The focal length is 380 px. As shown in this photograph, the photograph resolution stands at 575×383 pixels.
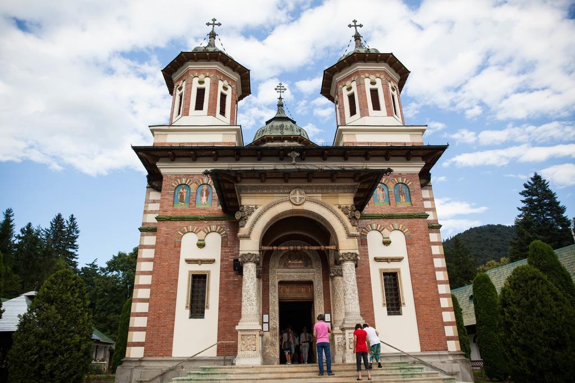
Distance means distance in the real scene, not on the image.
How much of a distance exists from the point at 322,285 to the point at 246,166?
626 cm

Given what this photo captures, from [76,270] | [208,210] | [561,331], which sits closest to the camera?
[561,331]

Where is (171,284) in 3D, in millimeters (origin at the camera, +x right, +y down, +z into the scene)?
(-4723, 3797, 15664)

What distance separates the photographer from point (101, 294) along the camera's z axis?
4597 centimetres

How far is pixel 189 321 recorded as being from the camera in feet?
49.8

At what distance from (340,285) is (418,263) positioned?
3.67 meters

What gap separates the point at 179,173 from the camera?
17.8 m

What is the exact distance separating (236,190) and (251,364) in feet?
19.4

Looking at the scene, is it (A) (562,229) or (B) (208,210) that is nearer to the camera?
(B) (208,210)

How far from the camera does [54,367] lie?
506 inches

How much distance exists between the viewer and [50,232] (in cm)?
6869

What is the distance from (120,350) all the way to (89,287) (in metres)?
36.2

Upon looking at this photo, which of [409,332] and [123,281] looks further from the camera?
[123,281]

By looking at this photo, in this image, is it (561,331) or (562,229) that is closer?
(561,331)

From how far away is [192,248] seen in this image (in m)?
16.3

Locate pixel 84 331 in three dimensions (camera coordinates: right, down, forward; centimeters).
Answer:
(-734, 507, 1390)

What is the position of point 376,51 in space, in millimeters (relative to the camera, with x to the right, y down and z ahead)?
(5084, -7987, 21969)

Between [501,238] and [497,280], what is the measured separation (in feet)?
178

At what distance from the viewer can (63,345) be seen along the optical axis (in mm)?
13242

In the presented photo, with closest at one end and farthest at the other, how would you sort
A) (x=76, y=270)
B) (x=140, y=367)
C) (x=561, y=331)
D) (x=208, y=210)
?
(x=561, y=331), (x=140, y=367), (x=208, y=210), (x=76, y=270)

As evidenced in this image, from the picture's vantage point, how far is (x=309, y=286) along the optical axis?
16.6 metres

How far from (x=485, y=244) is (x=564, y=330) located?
233 feet

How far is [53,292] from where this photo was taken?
14.0m
